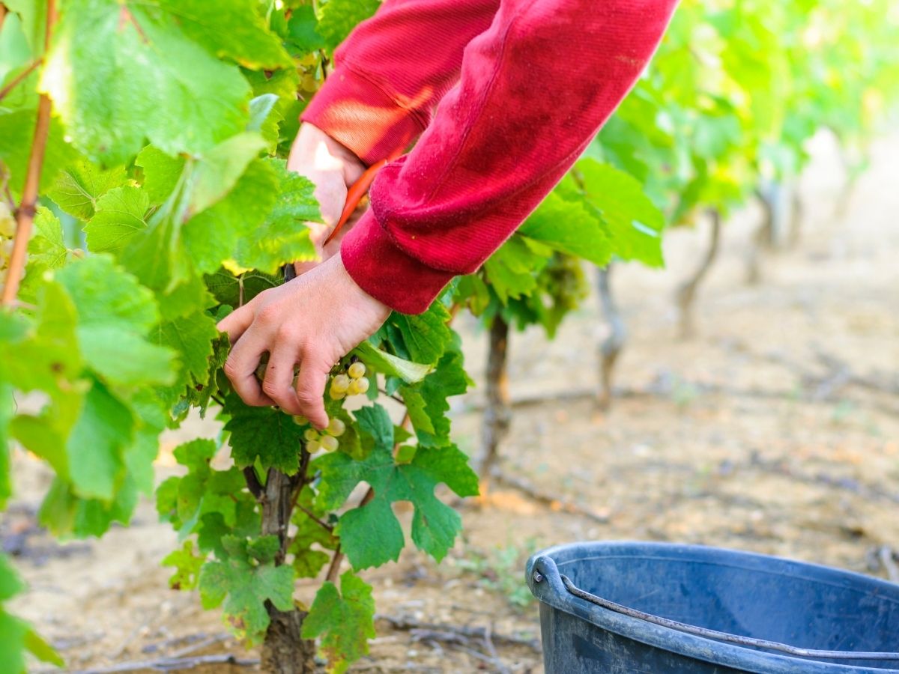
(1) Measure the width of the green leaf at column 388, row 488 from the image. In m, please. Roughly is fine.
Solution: 0.13m
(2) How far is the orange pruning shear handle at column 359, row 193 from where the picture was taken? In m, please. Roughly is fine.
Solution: 1.07m
